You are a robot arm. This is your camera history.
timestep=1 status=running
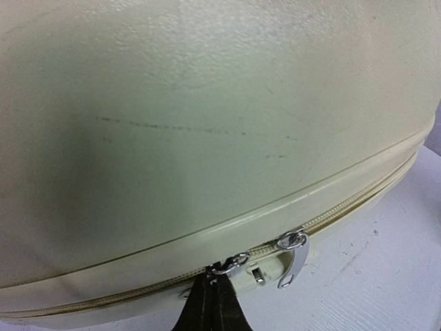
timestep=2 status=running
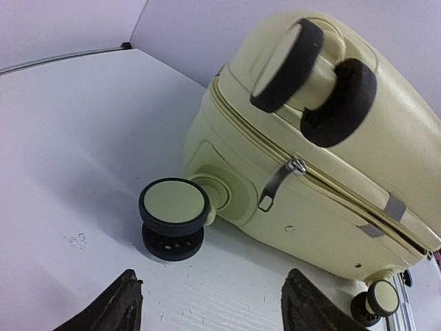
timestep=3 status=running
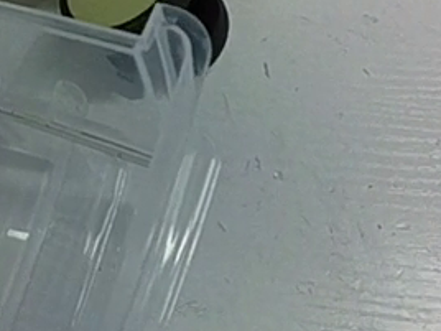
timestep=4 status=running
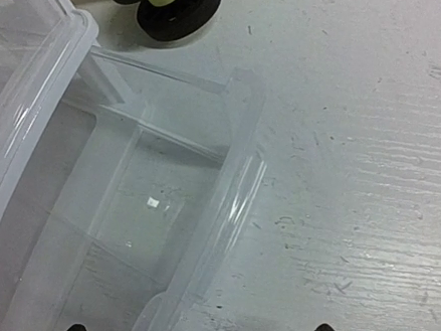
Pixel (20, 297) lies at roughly 6 inches from the camera.
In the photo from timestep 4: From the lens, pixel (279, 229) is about 6 inches away.
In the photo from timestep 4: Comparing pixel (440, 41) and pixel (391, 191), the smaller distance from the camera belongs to pixel (391, 191).
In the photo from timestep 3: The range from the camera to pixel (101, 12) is 8 inches.
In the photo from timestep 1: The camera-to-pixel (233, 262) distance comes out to 3 inches.
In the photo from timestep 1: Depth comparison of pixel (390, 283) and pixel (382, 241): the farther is pixel (382, 241).
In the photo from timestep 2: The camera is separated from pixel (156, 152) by 11 inches.
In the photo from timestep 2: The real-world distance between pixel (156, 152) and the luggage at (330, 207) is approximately 8 inches.
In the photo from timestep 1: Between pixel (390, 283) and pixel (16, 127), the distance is 11 inches.
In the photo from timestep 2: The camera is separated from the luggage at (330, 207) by 7 inches.
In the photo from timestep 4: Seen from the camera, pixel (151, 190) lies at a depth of 7 inches.
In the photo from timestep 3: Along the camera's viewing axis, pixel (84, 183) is 9 inches out.
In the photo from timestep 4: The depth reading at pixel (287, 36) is 7 inches.
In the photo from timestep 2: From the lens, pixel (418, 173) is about 6 inches away.
